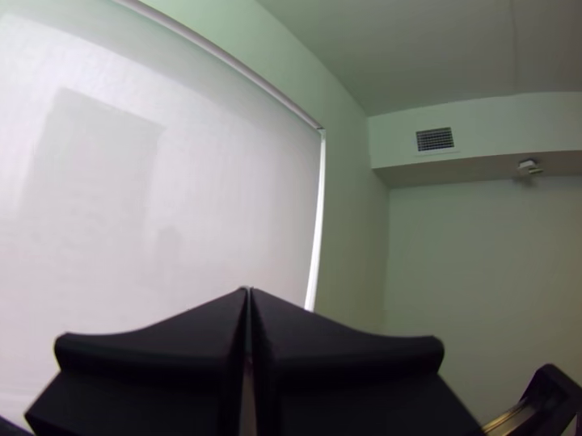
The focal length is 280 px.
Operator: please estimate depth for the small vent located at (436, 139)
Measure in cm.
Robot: 148.5
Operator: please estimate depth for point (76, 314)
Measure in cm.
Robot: 41.3
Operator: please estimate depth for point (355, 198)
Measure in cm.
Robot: 142.9
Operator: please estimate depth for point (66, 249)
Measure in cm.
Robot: 41.1
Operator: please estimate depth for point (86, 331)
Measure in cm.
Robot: 42.4
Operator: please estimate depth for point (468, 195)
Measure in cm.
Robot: 164.7
